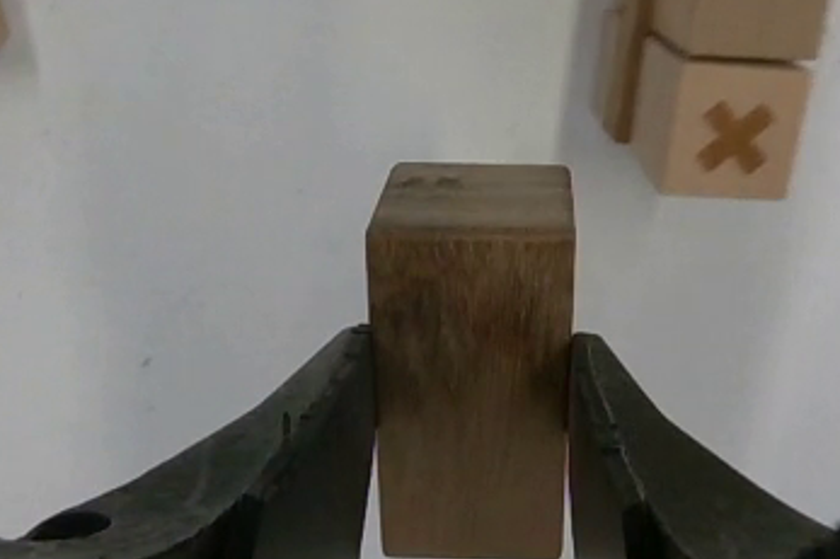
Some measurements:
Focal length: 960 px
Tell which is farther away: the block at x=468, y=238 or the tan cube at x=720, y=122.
tan cube
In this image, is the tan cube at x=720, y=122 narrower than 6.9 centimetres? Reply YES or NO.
YES
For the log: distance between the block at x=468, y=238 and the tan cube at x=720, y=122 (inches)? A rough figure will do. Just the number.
4
